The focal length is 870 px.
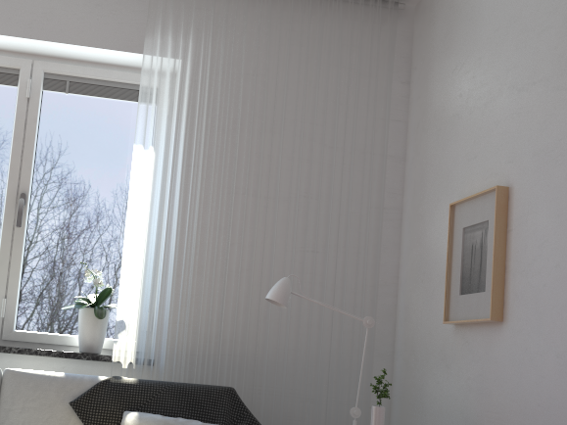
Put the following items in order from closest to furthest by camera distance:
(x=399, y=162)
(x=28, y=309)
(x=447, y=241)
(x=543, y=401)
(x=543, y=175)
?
(x=543, y=401) < (x=543, y=175) < (x=447, y=241) < (x=28, y=309) < (x=399, y=162)

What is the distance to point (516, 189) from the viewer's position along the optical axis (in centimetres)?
341

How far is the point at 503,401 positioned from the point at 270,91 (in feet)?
6.35

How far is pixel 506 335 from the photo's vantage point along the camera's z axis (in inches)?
132

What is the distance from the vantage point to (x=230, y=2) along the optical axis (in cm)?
443

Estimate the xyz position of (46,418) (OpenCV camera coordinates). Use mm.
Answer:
(-1007, 878, 3589)

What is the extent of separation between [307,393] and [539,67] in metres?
1.85

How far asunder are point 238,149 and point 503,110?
4.35ft

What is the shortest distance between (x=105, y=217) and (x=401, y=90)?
1685 millimetres

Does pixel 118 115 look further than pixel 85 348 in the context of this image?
Yes

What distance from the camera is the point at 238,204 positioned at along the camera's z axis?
4.29 metres

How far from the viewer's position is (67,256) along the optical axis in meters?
4.36

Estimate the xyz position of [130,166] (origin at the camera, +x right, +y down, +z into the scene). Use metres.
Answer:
(-0.80, -0.24, 4.51)

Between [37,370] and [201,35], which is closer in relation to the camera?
[37,370]

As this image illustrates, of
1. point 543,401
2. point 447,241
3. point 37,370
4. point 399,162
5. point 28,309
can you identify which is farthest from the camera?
point 399,162

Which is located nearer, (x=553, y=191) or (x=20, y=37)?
(x=553, y=191)

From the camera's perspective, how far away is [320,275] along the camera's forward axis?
4.31 meters

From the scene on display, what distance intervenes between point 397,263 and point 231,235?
0.88 m

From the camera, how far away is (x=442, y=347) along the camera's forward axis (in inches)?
153

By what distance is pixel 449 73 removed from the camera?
4.18 m

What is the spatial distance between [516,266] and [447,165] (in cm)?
86

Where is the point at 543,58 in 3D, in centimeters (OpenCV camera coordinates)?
(95, -56, 334)

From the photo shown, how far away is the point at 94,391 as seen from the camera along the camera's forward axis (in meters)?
3.69
